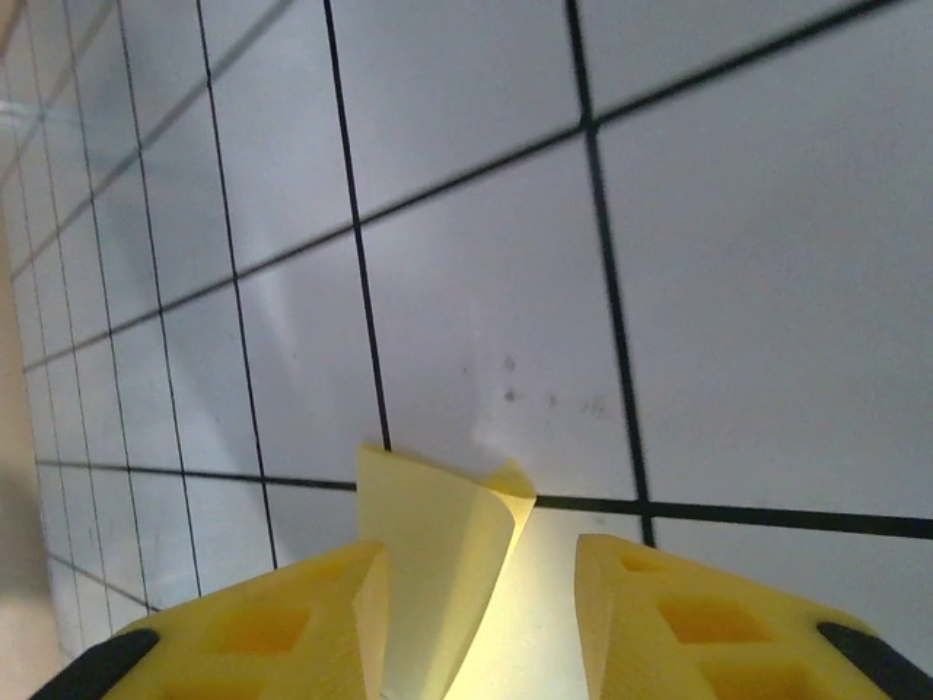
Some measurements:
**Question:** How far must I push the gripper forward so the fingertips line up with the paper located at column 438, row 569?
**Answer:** 7.9 cm.

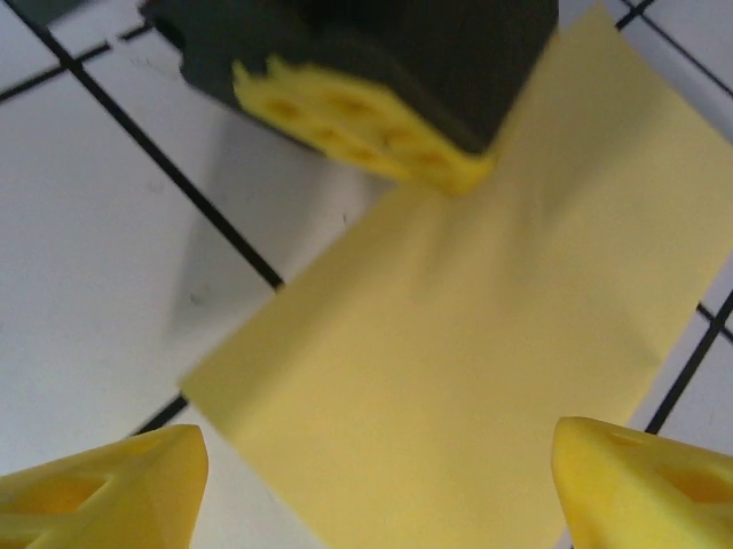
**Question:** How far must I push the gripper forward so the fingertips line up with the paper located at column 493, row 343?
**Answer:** 4.3 cm.

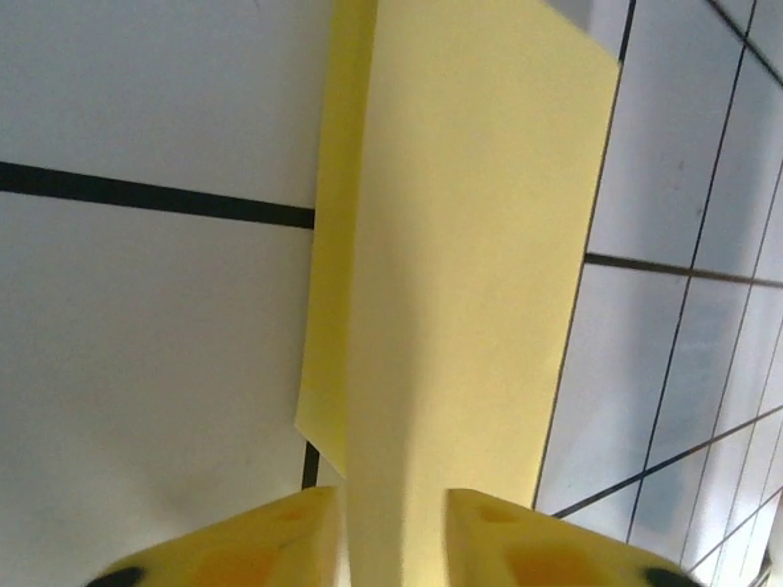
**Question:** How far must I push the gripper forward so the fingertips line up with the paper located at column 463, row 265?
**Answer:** 5.8 cm.

